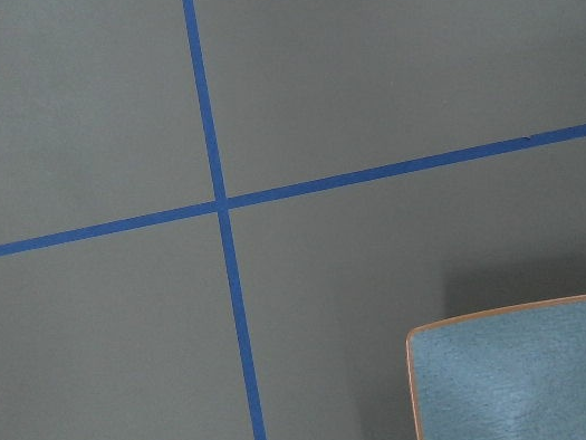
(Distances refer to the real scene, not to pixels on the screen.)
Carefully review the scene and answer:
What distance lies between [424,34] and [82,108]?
32.5 centimetres

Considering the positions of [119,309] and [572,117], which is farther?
[119,309]

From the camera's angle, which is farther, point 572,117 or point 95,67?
point 95,67

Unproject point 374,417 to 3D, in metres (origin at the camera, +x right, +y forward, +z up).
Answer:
(0.067, 0.430, -0.163)

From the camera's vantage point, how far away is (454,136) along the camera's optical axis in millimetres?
441

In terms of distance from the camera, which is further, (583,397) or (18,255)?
(18,255)

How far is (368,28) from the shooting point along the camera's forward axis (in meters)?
0.461

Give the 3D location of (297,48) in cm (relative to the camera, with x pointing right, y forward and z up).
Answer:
(0.4, 46.9, 15.6)

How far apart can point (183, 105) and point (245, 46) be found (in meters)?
0.079

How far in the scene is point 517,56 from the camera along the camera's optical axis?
43.9cm

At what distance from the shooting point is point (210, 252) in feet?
1.523

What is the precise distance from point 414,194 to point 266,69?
0.577 ft

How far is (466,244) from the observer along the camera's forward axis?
0.432m

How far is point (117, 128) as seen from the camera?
19.22 inches

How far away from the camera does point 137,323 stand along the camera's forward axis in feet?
1.537

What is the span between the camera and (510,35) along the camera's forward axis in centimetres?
44.1

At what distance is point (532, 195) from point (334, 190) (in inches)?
6.54

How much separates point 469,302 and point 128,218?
1.012 feet

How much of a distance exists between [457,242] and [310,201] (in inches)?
5.09

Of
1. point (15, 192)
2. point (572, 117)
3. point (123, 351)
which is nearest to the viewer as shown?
point (572, 117)

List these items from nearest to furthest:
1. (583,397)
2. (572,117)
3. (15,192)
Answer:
1. (583,397)
2. (572,117)
3. (15,192)

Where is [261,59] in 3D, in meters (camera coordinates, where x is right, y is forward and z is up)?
(-0.029, 0.473, 0.147)

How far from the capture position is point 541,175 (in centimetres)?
42.7
